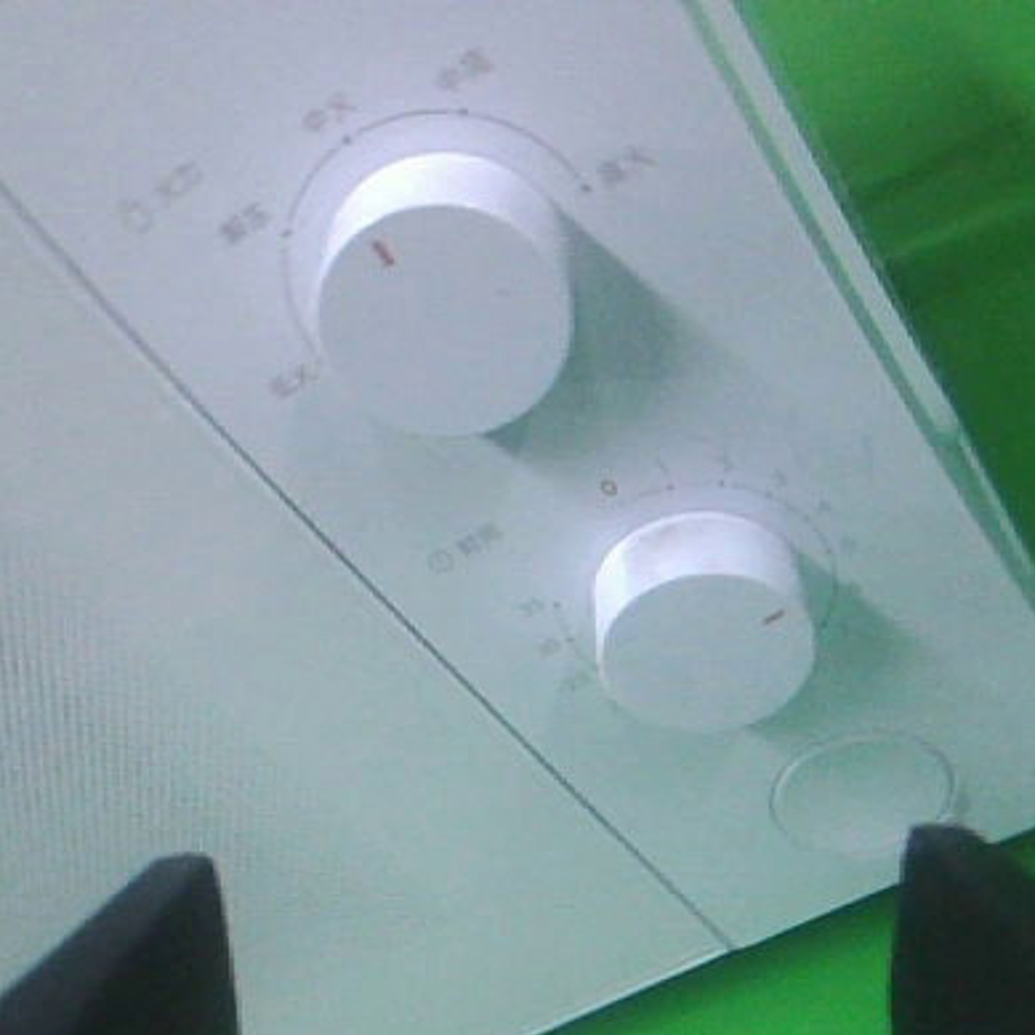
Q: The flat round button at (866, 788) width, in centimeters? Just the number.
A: 3.5
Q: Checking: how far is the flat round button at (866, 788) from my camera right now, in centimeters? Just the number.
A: 25.8
